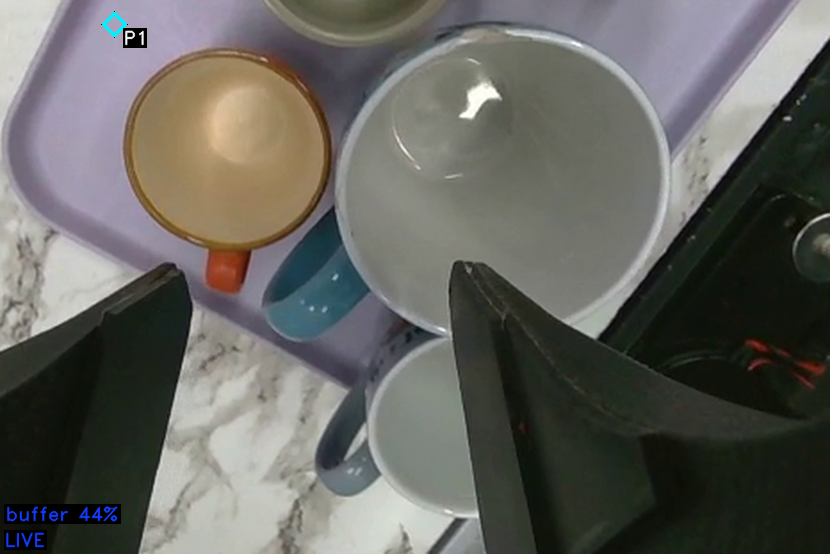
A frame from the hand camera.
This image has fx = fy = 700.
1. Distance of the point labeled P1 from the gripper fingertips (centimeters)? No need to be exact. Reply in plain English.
The gap is 16 cm.
